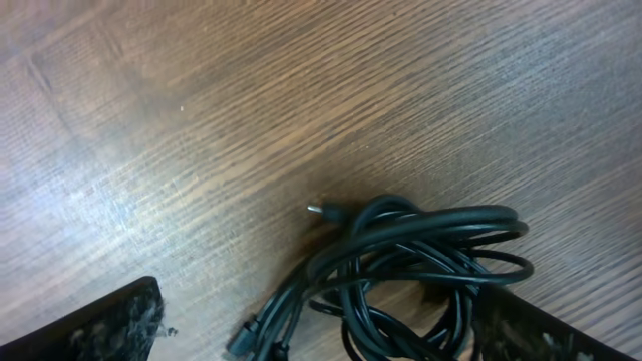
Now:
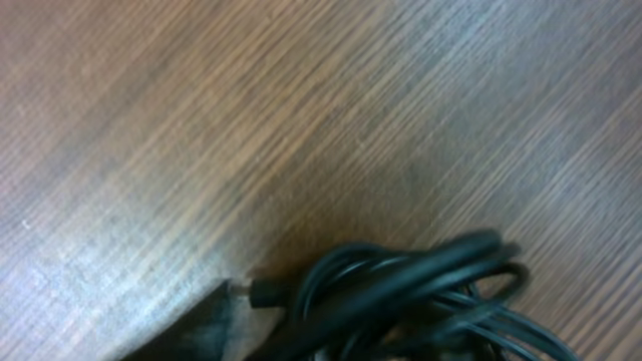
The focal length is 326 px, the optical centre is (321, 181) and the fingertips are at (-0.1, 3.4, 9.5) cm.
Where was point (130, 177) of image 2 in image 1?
[261, 98]
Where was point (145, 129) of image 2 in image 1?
[283, 67]
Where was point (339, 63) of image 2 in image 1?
[431, 64]
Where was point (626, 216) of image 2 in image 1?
[607, 245]
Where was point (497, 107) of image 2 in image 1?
[536, 131]
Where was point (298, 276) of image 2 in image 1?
[353, 207]
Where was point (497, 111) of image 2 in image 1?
[535, 134]
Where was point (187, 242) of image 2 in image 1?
[284, 156]
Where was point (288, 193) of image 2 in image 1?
[366, 144]
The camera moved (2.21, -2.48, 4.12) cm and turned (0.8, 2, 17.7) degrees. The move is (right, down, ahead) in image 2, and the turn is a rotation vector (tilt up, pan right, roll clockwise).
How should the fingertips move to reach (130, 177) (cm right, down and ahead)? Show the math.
Match in image 1: (261, 98)
Lens distortion: small
With the camera's turn undone = (261, 98) rotated by (-0.8, -2, -17.7) degrees = (228, 126)
Disparity in x = 228 − 130 = 98 px
Pixels from centre = 228 − 321 = -93 px
Depth = (focal length × move right − pixels from centre × move ahead) ÷ disparity = (326 × 2.21 − (-93) × 4.12) ÷ 98 = (720.46 − (-383.16)) ÷ 98 = 1103.62 ÷ 98 = 11.3 cm
Right of the camera = (x − centre x) × depth ÷ focal length = (130 − 321) × 11.3 ÷ 326 = -6.6 cm
Down from the camera = (y − centre y) × depth ÷ focal length = (177 − 181) × 11.3 ÷ 326 = -0.1 cm
From the fingertips = (right, down, depth) − fingertips = (-6.6, -0.1, 11.3) − (-0.1, 3.4, 9.5) = (-6.5, -3.5, 1.8) cm
Between the fingers? no
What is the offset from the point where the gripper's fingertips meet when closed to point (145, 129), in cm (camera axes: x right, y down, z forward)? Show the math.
Match in image 1: (283, 67)
Lens distortion: small
With the camera's turn undone = (283, 67) rotated by (-0.8, -2, -17.7) degrees = (239, 90)
Disparity in x = 239 − 145 = 94 px
Pixels from centre = 239 − 321 = -82 px
Depth = (focal length × move right − pixels from centre × move ahead) ÷ disparity = (326 × 2.21 − (-82) × 4.12) ÷ 94 = (720.46 − (-337.84)) ÷ 94 = 1058.3 ÷ 94 = 11.3 cm
Right of the camera = (x − centre x) × depth ÷ focal length = (145 − 321) × 11.3 ÷ 326 = -6.1 cm
Down from the camera = (y − centre y) × depth ÷ focal length = (129 − 181) × 11.3 ÷ 326 = -1.8 cm
From the fingertips = (right, down, depth) − fingertips = (-6.1, -1.8, 11.3) − (-0.1, 3.4, 9.5) = (-6.0, -5.2, 1.8) cm
Between the fingers? no
